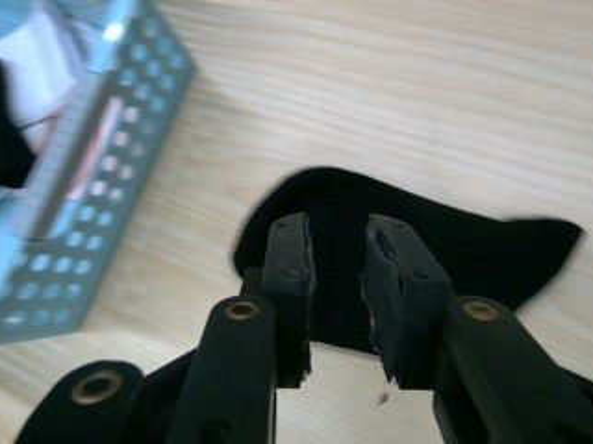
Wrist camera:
Question: distance camera the black sock at pixel (477, 256)
Answer in cm.
Answer: 20.7 cm.

Question: Depth reading at the point at (592, 343) in cm?
Answer: 19.3 cm.

Question: Between the point at (256, 195) and the point at (566, 258), which is further from where the shot was taken?
Answer: The point at (256, 195).

Question: Quick sanity check: the point at (156, 332) more than 40 cm out from the camera? (yes/no)
Answer: No.

Question: The point at (128, 87) is less than 40 cm from camera, true? (yes/no)
Answer: Yes.

Question: Find the distance between the point at (8, 76) and the camera. Answer in cm.
Answer: 27.0 cm.

